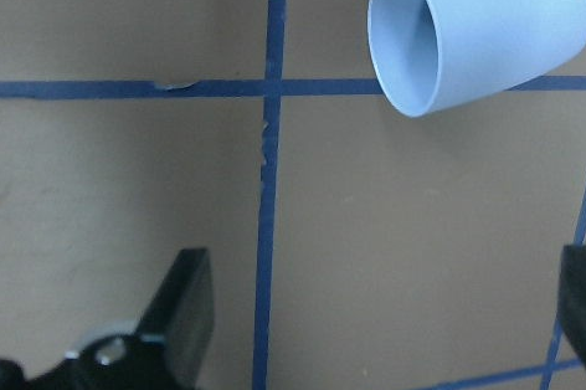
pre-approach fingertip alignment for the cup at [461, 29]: 4 centimetres right, 6 centimetres up
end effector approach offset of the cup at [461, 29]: 13 centimetres
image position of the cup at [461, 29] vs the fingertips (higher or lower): higher
